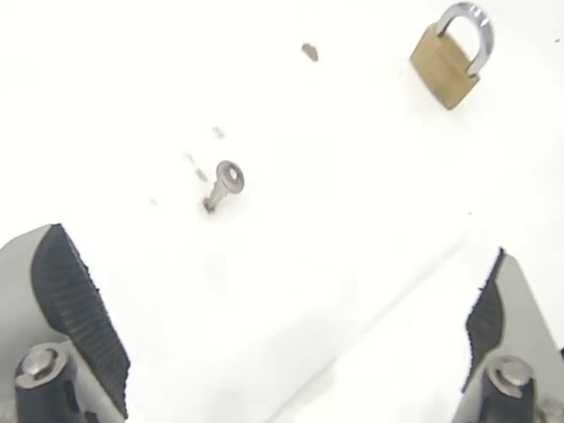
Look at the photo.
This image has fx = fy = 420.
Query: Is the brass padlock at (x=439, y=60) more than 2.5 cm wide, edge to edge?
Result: yep
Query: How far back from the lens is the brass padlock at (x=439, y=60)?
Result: 248 mm
